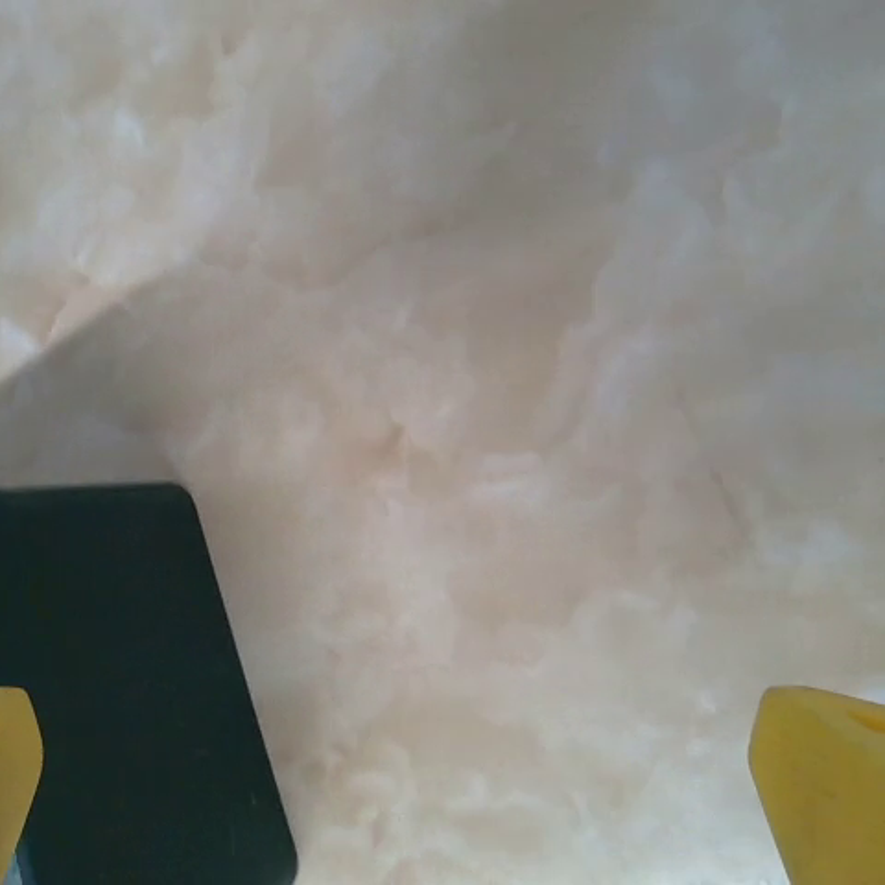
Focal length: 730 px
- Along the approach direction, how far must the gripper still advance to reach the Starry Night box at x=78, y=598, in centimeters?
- Roughly 7.0 cm.
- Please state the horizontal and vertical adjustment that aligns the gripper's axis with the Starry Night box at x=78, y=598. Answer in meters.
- Shift 0.074 m left and 0.033 m down.
